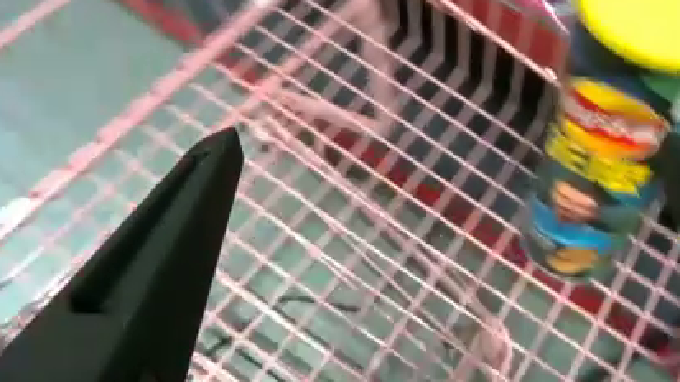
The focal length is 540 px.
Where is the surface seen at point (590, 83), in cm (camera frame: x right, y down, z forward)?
(10.1, -4.3, 20.2)

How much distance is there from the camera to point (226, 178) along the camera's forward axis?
0.406 ft

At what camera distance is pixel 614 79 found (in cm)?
19.2

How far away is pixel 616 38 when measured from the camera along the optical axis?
0.178m

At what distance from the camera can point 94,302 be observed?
9.0cm

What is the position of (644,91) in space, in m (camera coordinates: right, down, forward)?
(0.115, -0.038, 0.187)

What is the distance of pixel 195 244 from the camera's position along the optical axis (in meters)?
0.106

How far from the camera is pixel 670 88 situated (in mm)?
180

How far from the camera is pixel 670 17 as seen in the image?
17.8 cm

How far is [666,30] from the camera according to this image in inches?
6.91

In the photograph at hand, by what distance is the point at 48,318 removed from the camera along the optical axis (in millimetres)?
84

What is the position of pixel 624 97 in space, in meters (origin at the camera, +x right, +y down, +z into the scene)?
(0.112, -0.036, 0.194)
